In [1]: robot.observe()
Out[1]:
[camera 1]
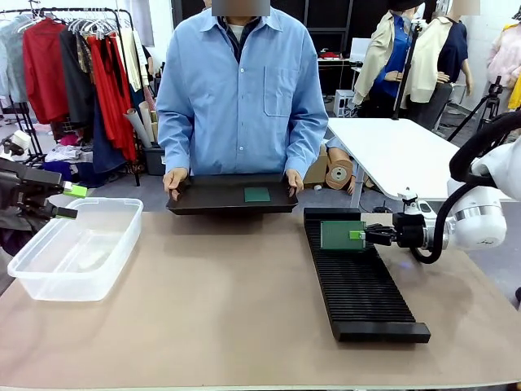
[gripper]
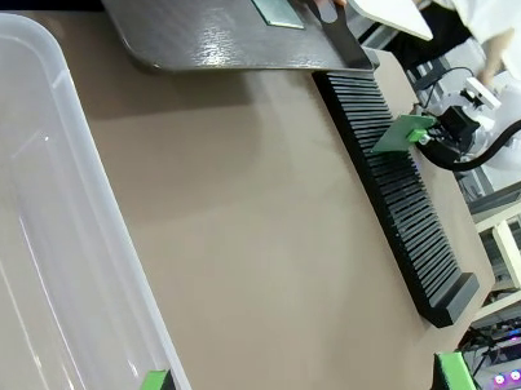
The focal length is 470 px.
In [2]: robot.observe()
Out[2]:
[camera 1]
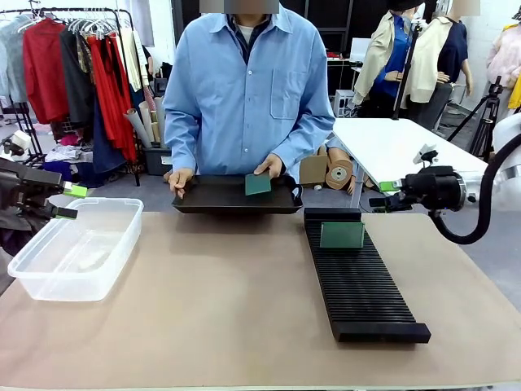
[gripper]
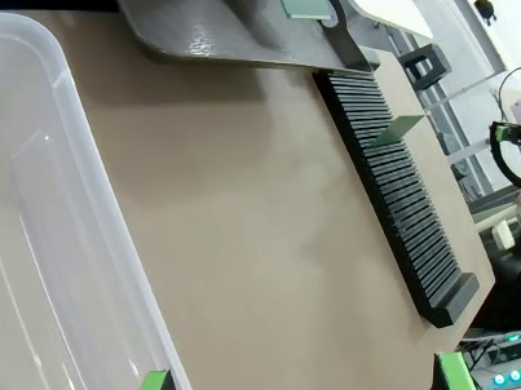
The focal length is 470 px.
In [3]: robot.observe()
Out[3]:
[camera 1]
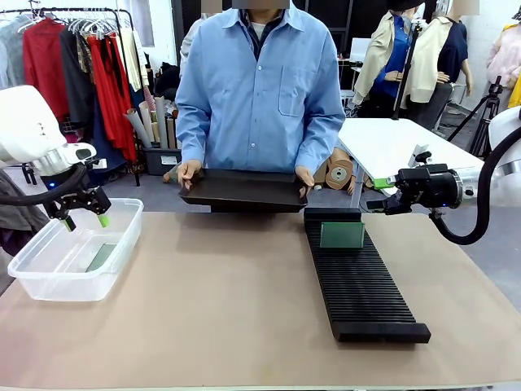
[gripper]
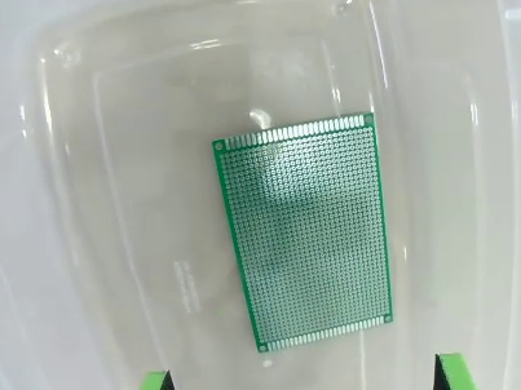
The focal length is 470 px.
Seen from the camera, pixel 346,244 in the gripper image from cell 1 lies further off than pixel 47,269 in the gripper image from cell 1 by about 294 mm.
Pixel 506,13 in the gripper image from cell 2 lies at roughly 3063 mm from the camera.
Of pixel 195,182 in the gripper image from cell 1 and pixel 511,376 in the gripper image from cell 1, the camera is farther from pixel 511,376 in the gripper image from cell 1.
